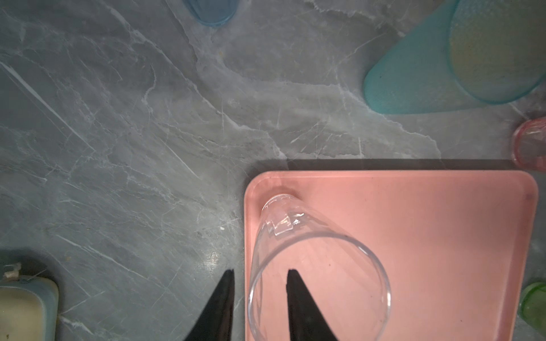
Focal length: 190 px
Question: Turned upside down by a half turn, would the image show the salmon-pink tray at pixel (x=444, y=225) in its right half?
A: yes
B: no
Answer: B: no

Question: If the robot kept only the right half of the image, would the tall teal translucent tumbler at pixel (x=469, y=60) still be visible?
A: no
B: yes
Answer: B: yes

